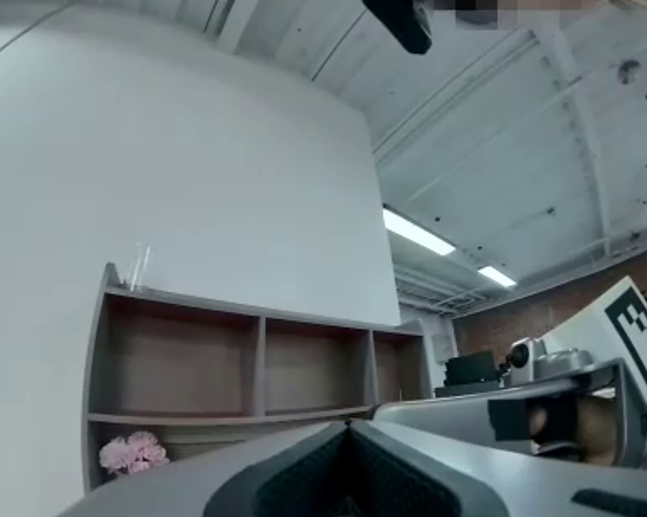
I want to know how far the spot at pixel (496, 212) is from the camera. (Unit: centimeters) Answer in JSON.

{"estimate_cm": 264}

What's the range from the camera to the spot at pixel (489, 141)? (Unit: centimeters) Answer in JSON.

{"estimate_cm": 171}

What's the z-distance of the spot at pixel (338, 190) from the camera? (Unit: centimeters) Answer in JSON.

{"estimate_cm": 112}

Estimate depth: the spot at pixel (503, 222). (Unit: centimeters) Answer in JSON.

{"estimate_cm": 280}

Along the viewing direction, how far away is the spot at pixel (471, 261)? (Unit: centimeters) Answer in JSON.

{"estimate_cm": 350}

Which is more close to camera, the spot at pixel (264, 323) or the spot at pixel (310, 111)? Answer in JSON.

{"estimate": "spot at pixel (264, 323)"}

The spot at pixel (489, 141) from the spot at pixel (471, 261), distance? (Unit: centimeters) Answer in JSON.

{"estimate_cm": 224}

